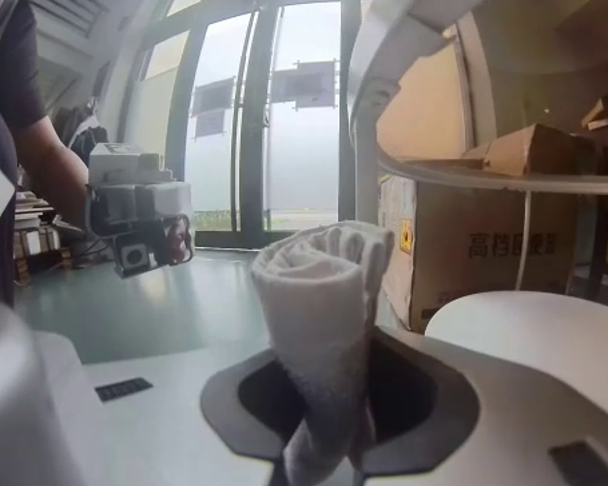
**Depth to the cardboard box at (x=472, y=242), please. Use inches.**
17.0 in.

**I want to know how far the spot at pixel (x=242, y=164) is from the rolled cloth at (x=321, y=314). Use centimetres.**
170.7 cm.

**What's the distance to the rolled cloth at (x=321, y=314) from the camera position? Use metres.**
0.070 m.

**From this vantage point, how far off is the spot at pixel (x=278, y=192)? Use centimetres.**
157.1 cm.

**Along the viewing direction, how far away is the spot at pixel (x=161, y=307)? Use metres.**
0.756 m.

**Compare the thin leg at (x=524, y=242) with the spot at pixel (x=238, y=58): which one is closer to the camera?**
The thin leg at (x=524, y=242).

